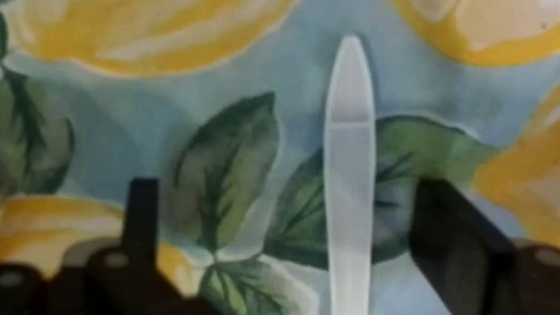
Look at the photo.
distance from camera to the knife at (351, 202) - 170 millimeters
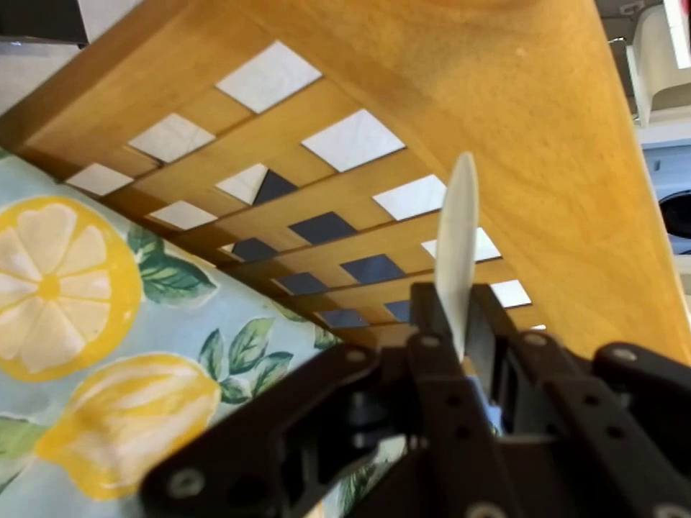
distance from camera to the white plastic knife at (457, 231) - 161 millimeters
